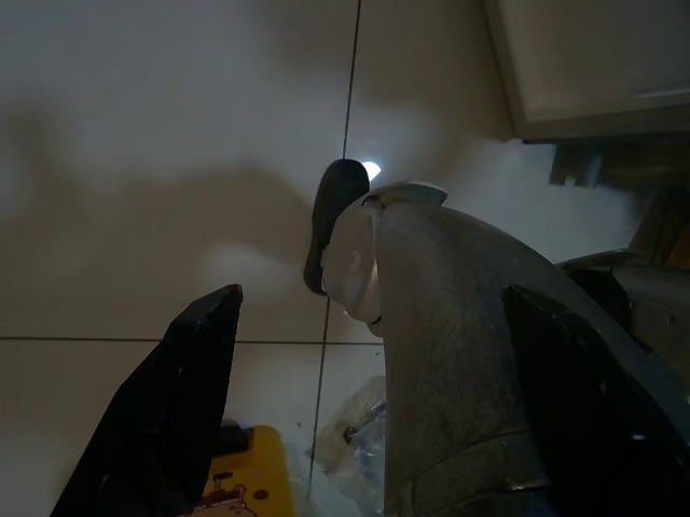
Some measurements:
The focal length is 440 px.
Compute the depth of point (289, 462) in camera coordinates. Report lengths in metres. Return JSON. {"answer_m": 0.647}
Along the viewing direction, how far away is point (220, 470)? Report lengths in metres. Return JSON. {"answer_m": 0.570}
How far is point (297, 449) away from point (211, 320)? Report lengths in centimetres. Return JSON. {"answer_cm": 63.0}
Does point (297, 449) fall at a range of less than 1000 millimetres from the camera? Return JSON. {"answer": true}
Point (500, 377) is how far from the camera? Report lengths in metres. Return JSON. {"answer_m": 0.105}
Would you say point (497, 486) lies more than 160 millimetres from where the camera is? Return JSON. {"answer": false}
